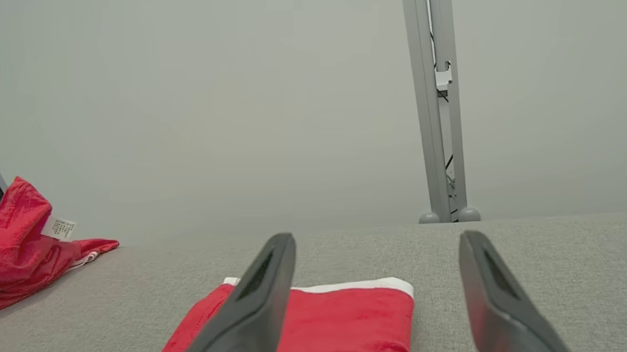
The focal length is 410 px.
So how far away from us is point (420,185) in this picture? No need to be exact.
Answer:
~71 centimeters
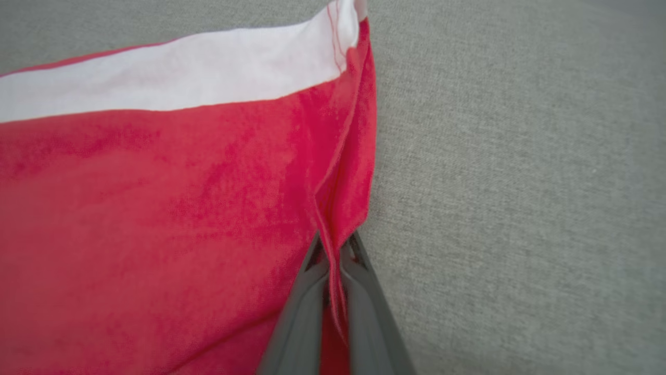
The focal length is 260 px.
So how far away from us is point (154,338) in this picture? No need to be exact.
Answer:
~9 centimeters
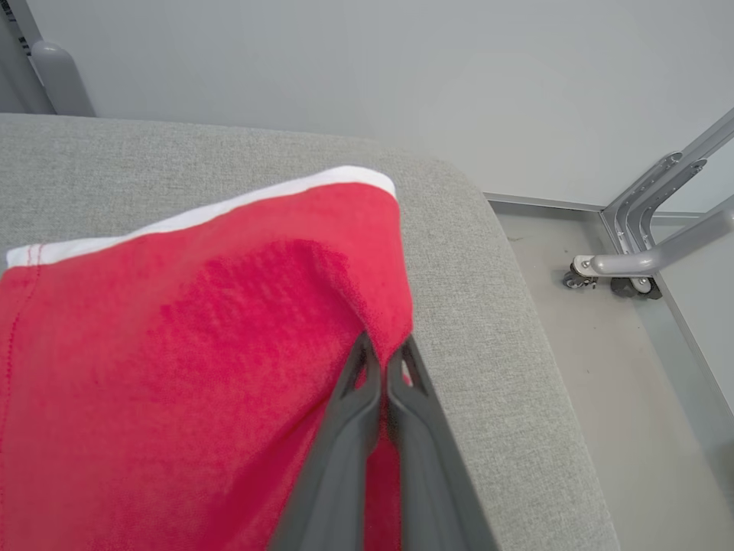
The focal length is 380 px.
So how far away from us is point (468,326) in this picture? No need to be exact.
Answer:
~23 centimeters
